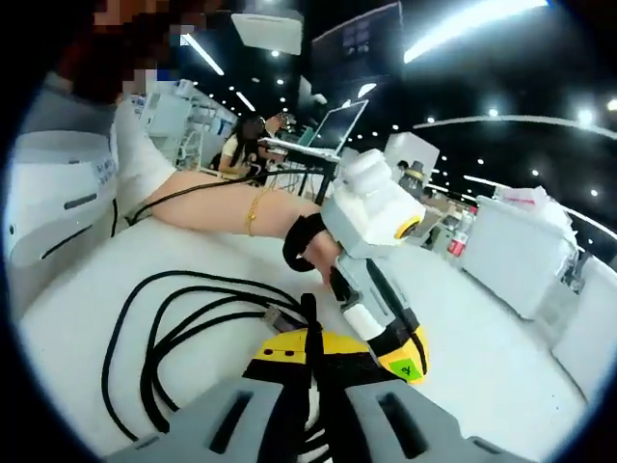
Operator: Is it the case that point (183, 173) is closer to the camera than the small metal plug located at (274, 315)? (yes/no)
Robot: no
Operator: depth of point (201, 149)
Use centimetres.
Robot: 155.3 centimetres
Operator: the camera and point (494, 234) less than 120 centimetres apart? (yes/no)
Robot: yes
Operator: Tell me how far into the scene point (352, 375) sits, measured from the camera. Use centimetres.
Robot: 6.3 centimetres
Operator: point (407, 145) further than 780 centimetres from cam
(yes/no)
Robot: no
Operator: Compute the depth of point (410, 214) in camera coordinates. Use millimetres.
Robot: 148 millimetres
